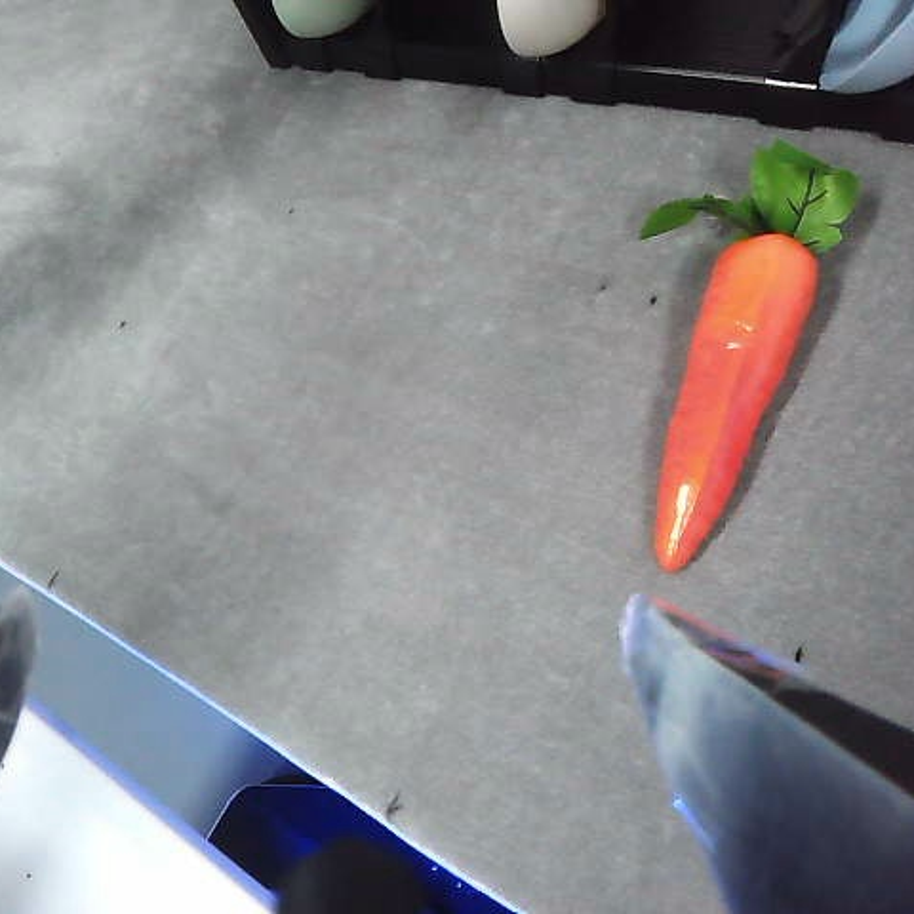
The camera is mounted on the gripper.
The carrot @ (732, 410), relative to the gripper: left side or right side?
Right
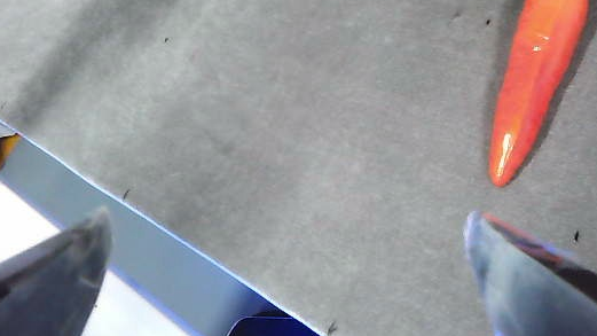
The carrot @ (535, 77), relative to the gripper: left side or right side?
Right
